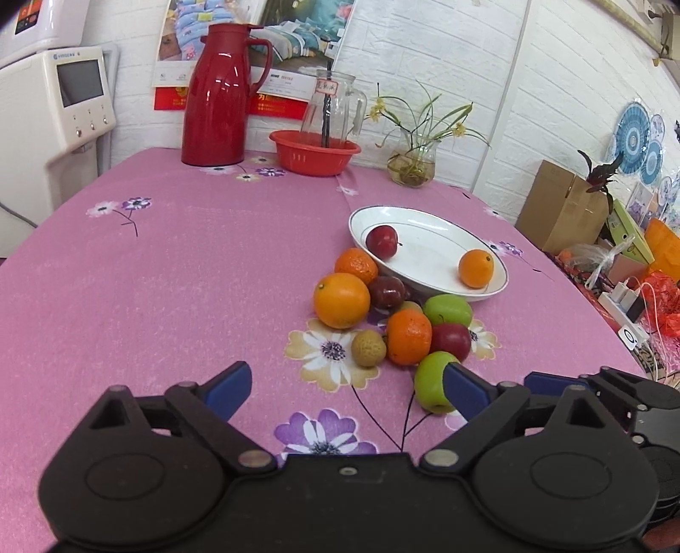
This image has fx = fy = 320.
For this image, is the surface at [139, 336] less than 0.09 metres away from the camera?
No

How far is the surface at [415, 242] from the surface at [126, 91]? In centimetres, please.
71.9 centimetres

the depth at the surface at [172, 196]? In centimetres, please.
39.6 centimetres

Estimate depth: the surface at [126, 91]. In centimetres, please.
47.8 centimetres

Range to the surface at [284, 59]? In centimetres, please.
51.8 centimetres

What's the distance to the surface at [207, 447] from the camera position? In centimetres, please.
6.3 centimetres

